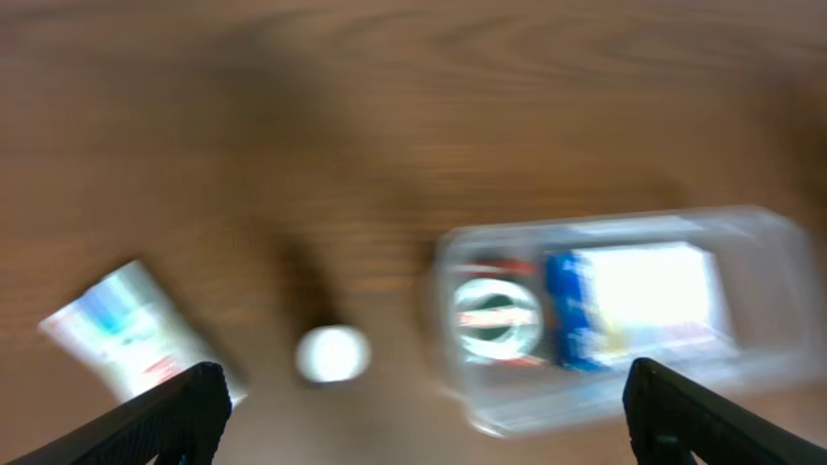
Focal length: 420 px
Question: how far from the container located at x=526, y=394 are the gripper tips right now
Use cm. Digits only.
Answer: 31.4

